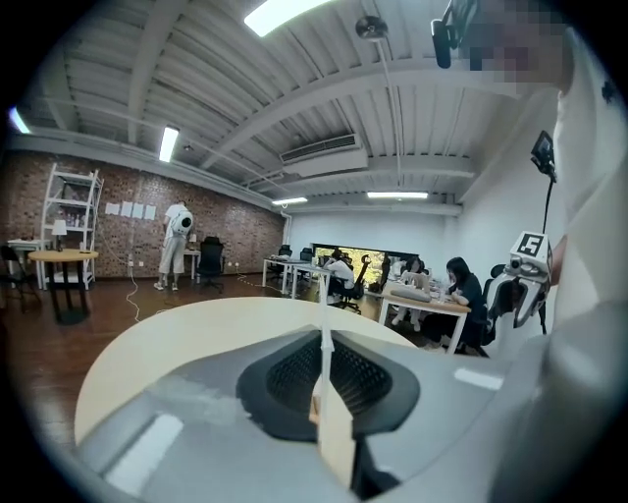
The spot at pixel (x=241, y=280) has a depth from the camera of 370.3 centimeters.
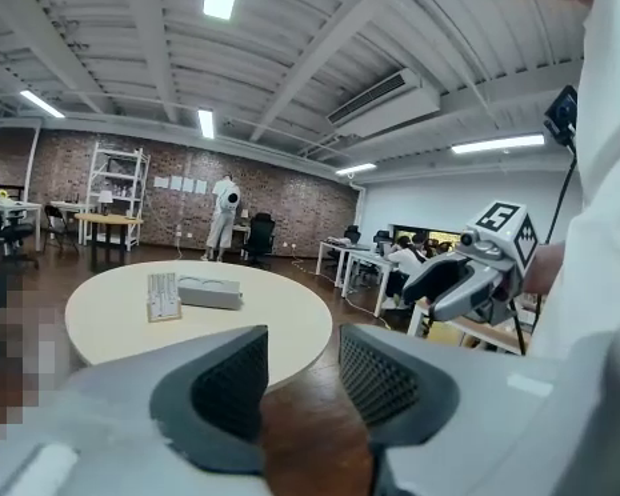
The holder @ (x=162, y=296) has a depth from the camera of 49.4 centimeters.
